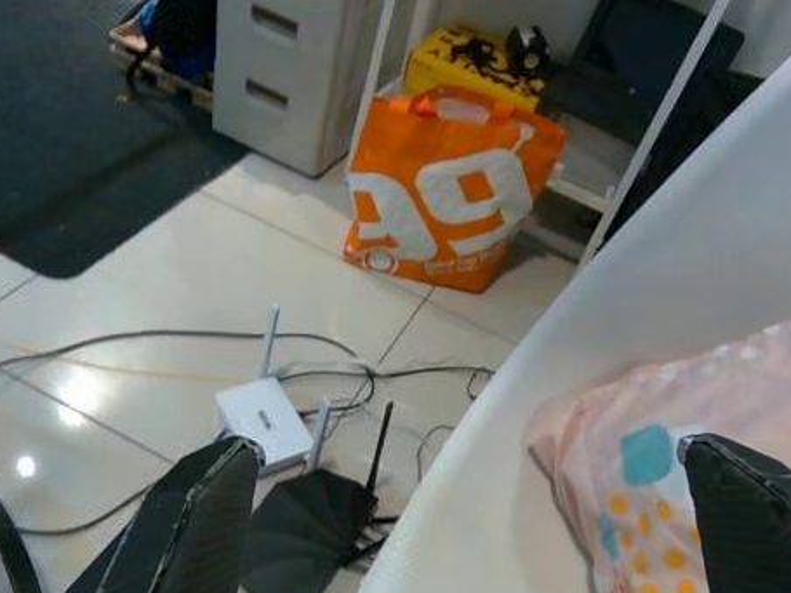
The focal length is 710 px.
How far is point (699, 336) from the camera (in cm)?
57.3
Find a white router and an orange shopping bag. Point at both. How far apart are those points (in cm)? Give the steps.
White router: at (254, 411), depth ≈ 106.0 cm
Orange shopping bag: at (451, 167), depth ≈ 121.5 cm
Offset across the image ≈ 50.9 cm
Depth offset = 121.5 − 106.0 = 15.5 cm
Straight-line distance = √(offset across the image² + depth offset²) = √(50.9² + 15.5²) = 53.2 cm
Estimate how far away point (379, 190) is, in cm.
124.2
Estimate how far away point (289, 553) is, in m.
0.945
